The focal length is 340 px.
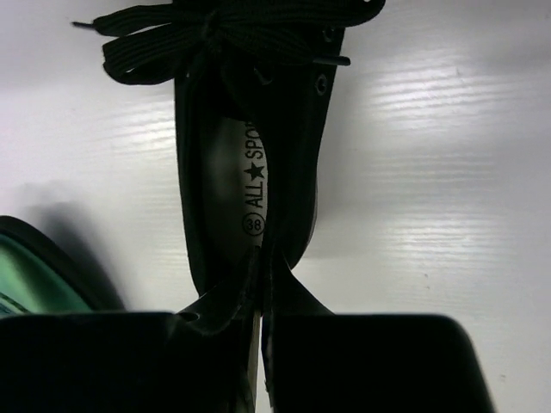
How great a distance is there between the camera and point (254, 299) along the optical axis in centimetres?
8.8

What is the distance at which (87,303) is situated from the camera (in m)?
0.22

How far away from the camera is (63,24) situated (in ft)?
0.65

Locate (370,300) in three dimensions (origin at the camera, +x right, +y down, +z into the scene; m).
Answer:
(0.057, 0.056, 0.208)

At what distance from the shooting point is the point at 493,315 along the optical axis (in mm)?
196

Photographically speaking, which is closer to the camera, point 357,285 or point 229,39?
point 229,39

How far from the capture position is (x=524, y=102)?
0.17m

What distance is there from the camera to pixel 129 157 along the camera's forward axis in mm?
213

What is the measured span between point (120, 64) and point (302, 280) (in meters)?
0.15

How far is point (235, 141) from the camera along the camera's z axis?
5.85 inches

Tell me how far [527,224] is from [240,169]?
155 mm

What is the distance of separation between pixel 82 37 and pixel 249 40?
13.4cm

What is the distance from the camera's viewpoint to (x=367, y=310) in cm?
21.0

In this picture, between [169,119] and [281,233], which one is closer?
[281,233]

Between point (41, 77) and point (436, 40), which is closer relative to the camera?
point (436, 40)

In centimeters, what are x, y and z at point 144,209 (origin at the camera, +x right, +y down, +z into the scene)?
(-8.7, 0.0, 22.1)

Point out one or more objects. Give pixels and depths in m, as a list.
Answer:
- black shoe (245, 163): 0.152 m

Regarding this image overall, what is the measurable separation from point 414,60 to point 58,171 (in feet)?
0.75
